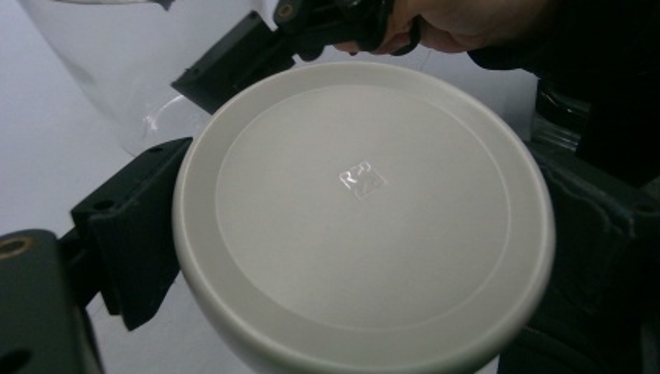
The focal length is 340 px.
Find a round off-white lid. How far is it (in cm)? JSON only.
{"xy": [365, 231], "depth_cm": 7.2}
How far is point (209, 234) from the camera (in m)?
0.069
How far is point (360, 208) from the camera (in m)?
0.075
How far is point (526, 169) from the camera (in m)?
0.077
